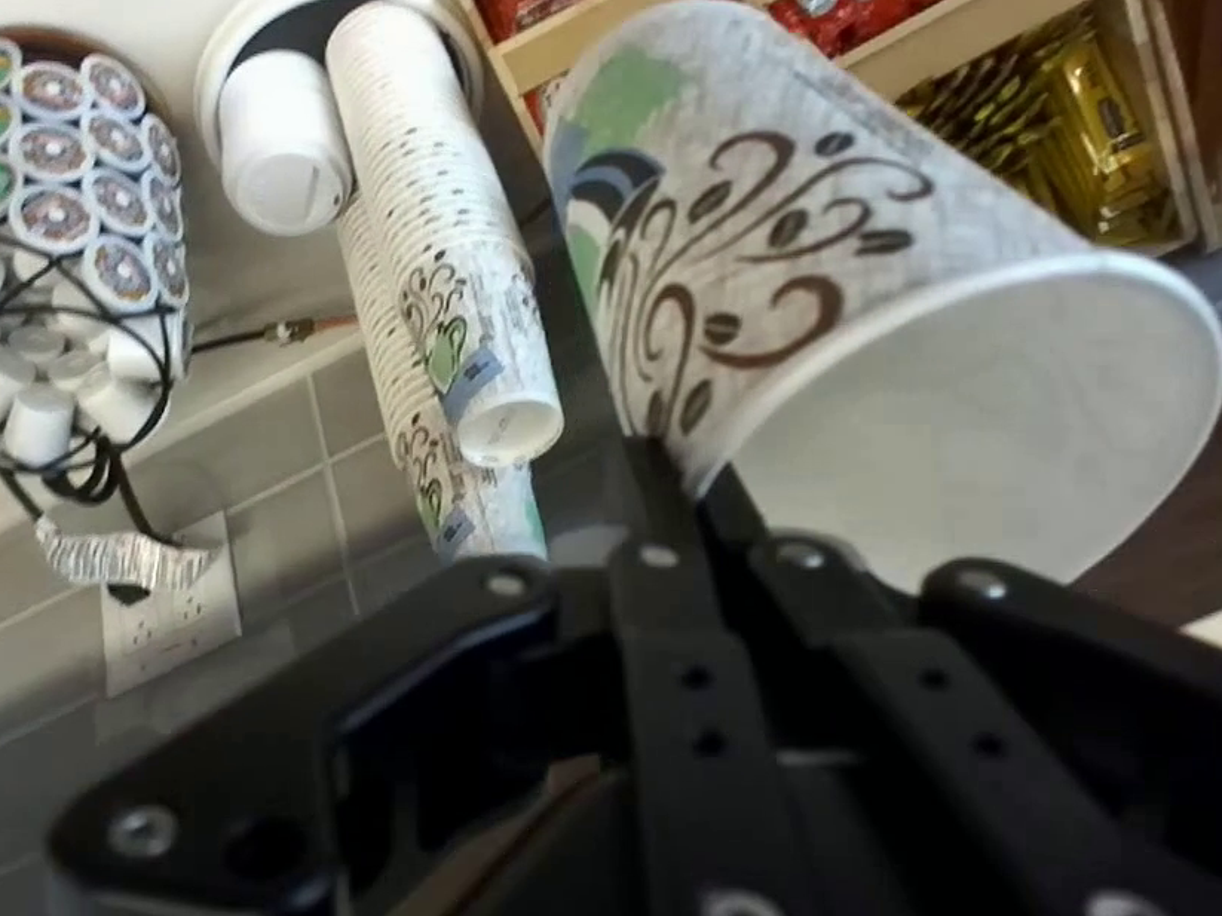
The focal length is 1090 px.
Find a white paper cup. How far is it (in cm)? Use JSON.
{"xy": [281, 131], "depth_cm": 74.0}
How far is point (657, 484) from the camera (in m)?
0.15
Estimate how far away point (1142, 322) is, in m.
0.16
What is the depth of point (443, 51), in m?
0.77
